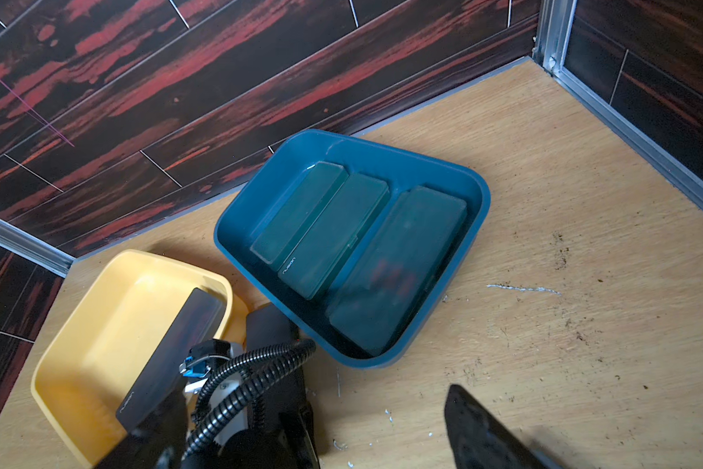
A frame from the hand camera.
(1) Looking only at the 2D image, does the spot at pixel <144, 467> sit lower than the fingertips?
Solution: Yep.
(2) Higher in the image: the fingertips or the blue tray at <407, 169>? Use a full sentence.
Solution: In the image, the blue tray at <407, 169> appears higher than the fingertips.
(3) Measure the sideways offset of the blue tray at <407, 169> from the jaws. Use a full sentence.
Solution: Centering the tool tip on the blue tray at <407, 169> calls for a sideways translation of 0.126m to the right.
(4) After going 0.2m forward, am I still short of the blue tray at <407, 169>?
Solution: yep
